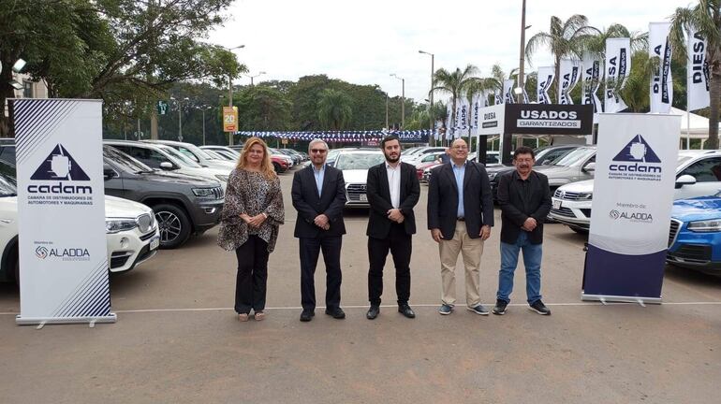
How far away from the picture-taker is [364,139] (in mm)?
53844

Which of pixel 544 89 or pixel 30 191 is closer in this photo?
pixel 30 191

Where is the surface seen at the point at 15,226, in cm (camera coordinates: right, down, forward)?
(-349, 25, 591)

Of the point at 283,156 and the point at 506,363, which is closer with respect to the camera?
the point at 506,363

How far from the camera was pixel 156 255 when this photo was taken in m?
8.67

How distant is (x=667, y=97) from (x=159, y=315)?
63.2 ft

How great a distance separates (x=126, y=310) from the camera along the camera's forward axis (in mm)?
5871

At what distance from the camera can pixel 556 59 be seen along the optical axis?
25.6 meters

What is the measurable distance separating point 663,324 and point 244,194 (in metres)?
4.11

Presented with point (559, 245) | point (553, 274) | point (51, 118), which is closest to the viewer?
point (51, 118)

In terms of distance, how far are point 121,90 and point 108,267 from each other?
55.6 feet

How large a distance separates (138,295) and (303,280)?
6.94 feet

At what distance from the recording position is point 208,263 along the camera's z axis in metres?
8.14

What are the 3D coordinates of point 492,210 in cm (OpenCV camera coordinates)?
(124, 8, 550)

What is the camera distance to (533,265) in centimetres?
579

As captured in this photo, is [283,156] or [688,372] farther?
[283,156]

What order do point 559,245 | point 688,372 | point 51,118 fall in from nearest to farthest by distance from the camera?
point 688,372 < point 51,118 < point 559,245

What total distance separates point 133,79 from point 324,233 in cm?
1559

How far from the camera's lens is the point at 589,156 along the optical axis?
43.9 feet

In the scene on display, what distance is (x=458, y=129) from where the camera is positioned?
1548 inches

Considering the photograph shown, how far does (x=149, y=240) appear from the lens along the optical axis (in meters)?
6.74

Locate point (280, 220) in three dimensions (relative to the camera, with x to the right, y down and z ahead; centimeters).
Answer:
(-75, 17, 550)

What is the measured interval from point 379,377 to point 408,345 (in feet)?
2.34
